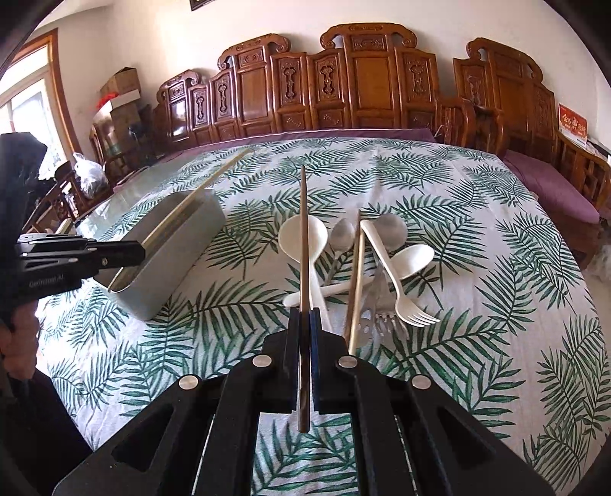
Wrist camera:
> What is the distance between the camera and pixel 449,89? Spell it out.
eighty centimetres
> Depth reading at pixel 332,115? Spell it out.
one hundred eight centimetres
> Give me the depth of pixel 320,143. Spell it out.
fifty-seven centimetres
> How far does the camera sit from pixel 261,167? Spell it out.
forty-nine centimetres
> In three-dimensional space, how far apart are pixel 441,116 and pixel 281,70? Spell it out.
eighty-nine centimetres
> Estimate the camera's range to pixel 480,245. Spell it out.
twenty-three centimetres
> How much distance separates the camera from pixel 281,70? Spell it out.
one hundred two centimetres
